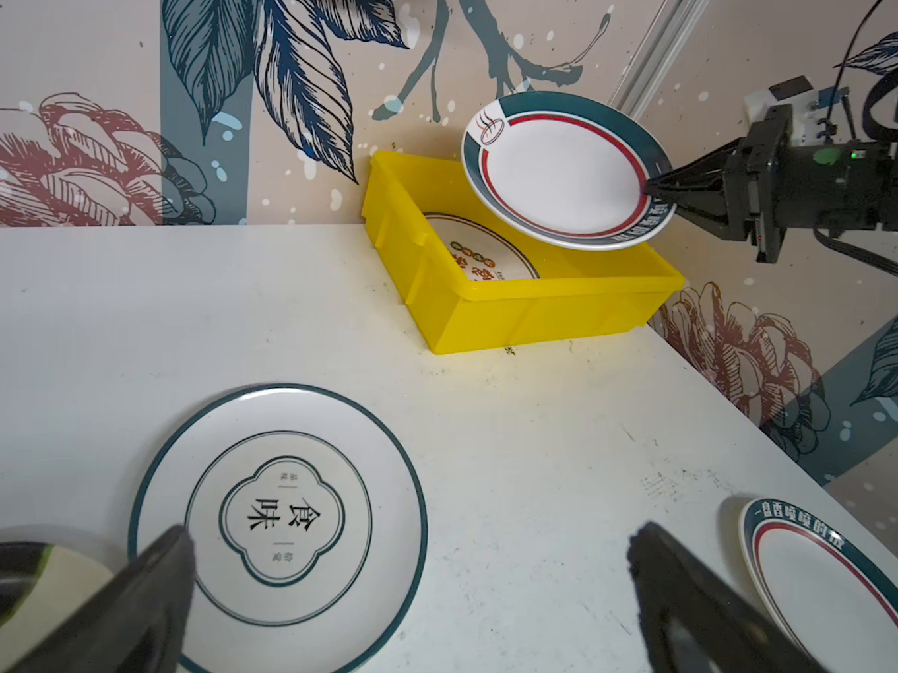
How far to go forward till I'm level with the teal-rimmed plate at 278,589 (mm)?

100

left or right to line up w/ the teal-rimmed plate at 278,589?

left

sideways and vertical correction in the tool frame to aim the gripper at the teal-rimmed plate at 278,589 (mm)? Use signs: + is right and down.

-76, 177

